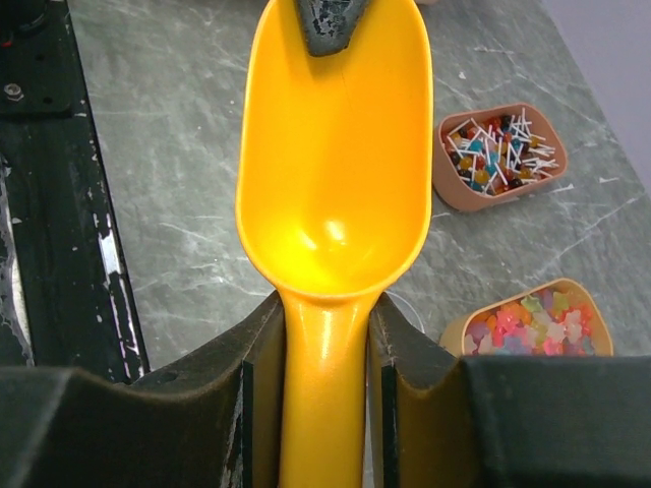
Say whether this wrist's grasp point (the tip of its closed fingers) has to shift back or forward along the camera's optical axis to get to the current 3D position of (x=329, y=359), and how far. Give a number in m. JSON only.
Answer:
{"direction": "back", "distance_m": 0.029}

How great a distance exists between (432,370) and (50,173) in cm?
34.8

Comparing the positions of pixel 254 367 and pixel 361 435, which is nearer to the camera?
pixel 254 367

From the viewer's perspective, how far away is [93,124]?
14.33 inches

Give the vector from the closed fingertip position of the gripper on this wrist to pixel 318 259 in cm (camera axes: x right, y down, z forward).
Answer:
(-0.4, -1.3, 0.3)

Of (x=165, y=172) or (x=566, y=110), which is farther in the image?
(x=566, y=110)

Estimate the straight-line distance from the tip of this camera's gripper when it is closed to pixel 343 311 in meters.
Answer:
0.027

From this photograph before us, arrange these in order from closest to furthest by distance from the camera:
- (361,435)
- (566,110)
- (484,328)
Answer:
(361,435) < (484,328) < (566,110)

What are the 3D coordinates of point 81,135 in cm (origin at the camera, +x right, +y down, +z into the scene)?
(-19.1, -8.5, 35.4)

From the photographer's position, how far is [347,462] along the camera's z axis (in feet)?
0.392

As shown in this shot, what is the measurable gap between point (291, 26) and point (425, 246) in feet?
1.059

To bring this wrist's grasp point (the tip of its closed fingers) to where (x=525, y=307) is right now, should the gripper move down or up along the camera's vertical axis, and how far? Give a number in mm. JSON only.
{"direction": "down", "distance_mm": 45}

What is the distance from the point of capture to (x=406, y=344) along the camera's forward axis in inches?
3.64

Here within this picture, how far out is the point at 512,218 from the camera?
505 millimetres

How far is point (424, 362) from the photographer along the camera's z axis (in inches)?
3.20

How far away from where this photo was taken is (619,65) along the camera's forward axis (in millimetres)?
641

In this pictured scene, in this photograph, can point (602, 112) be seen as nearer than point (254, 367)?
No

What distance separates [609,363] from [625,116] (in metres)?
0.781

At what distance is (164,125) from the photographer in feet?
1.262

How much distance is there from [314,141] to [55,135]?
11.06 inches

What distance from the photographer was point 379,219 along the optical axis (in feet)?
0.493

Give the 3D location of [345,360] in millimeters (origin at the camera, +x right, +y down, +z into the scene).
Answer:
(6, 32, 121)

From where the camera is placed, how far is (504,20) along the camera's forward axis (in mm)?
653

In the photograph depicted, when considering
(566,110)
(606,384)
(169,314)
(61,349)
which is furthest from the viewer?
(566,110)

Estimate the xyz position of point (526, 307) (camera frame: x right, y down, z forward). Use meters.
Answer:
(0.199, 0.063, 0.426)

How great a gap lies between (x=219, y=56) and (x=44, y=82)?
0.500ft

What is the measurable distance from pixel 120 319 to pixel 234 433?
27.9 cm
